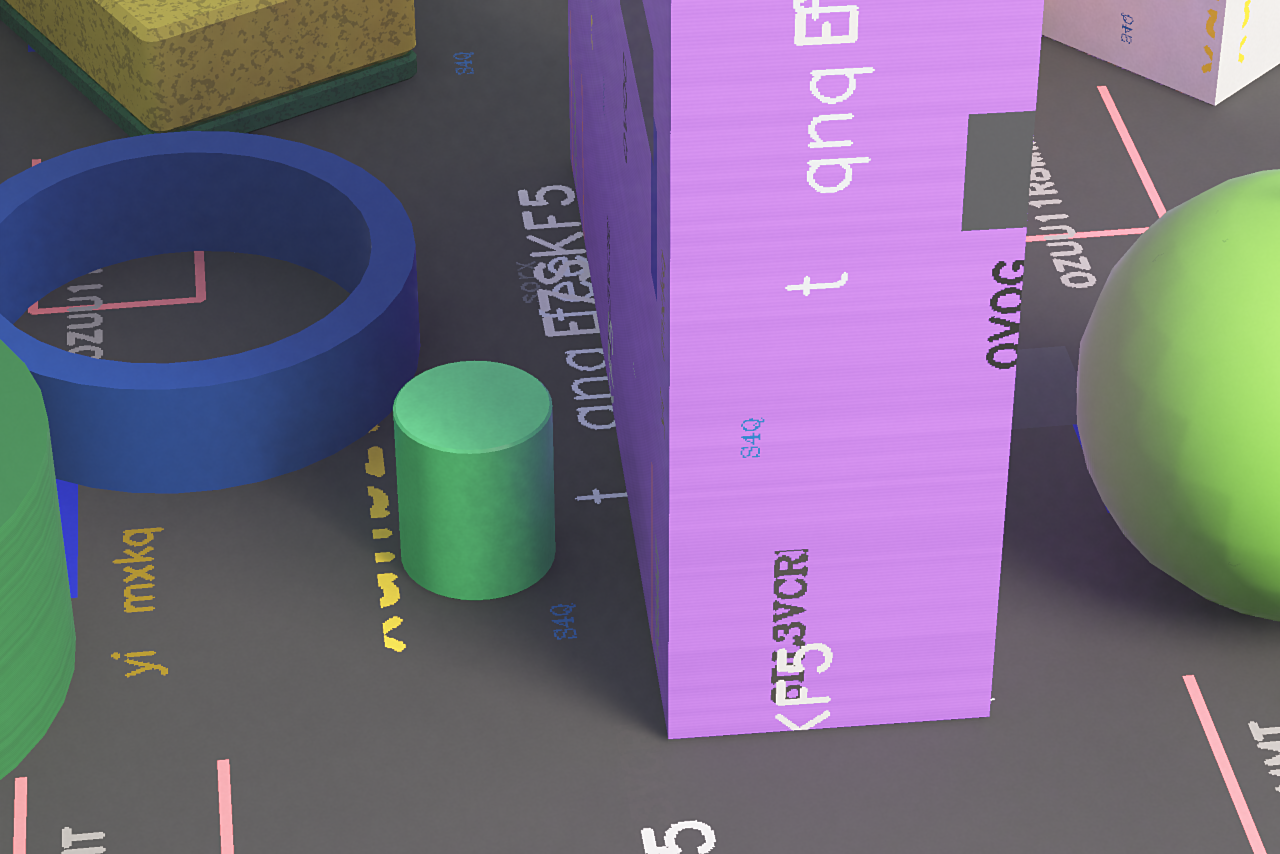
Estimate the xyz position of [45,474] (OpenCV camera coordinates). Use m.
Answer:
(-0.100, 0.008, 0.572)

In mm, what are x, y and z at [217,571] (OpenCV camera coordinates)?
(-77, 26, 623)

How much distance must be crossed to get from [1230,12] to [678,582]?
0.813ft

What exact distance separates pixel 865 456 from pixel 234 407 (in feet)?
0.46

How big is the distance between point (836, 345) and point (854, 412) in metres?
0.01

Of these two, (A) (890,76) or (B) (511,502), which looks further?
(B) (511,502)

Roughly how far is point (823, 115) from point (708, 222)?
25 mm

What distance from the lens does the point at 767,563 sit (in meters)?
0.56

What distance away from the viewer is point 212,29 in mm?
729

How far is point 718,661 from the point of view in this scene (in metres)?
0.57

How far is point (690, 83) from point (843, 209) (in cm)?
3.4

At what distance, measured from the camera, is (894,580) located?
1.865ft

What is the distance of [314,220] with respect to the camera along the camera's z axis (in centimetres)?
69.6

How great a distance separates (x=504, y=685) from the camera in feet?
1.96

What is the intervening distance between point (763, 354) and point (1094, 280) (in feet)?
0.59

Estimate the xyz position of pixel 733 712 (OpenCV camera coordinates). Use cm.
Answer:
(1.6, 4.9, 58.2)

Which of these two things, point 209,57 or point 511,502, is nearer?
point 511,502

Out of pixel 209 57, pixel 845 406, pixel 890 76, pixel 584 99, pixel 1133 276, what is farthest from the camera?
pixel 209 57

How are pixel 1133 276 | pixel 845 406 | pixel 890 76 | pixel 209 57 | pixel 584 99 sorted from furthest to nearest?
1. pixel 209 57
2. pixel 584 99
3. pixel 1133 276
4. pixel 845 406
5. pixel 890 76

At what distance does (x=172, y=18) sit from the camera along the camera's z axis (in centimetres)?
72.6

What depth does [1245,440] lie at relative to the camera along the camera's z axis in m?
0.56

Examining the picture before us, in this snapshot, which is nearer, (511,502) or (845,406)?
(845,406)

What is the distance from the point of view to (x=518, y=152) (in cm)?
74.3
